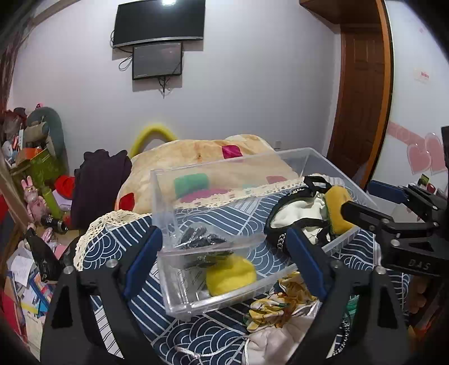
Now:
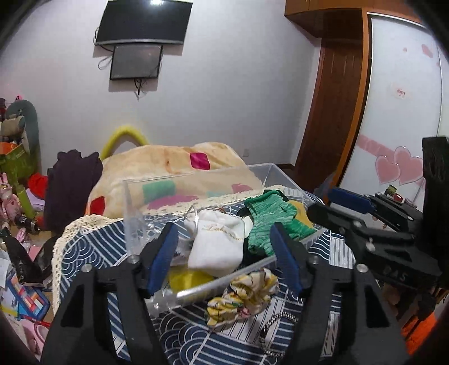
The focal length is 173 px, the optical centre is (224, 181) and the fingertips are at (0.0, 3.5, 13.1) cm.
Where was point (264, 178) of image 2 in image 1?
[302, 165]
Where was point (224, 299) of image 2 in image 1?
[270, 300]
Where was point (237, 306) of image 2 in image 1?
[283, 308]
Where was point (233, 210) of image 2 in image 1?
[273, 201]
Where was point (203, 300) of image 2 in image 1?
[241, 302]
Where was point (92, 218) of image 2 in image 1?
[118, 214]
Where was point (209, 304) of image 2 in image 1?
[252, 306]
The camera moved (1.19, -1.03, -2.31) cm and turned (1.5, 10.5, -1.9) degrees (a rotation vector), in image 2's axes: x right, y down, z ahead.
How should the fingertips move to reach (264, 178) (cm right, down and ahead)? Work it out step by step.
Same point in image 1: (302, 165)
Lens distortion: small
With the camera's turn undone = (302, 165) rotated by (-1.5, -10.5, 1.9) degrees = (267, 172)
Shift in y = 172 - 178 = -6 px, too small to triangulate
Estimated depth ≈ 32.3 cm
Right of the camera ≈ 7.6 cm
Down from the camera ≈ -0.7 cm
From the fingertips = (right, down, depth) - fingertips = (7.6, -0.7, 32.3) - (0.0, 3.5, 13.1) = (7.6, -4.2, 19.2) cm
Between the fingers? no
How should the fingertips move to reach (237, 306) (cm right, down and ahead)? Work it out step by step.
Same point in image 1: (283, 308)
Lens distortion: too large to triangulate
Estimated depth ≈ 13.0 cm
Right of the camera ≈ 1.2 cm
Down from the camera ≈ 11.6 cm
From the fingertips = (right, down, depth) - fingertips = (1.2, 11.6, 13.0) - (0.0, 3.5, 13.1) = (1.2, 8.1, -0.1) cm
Between the fingers? no
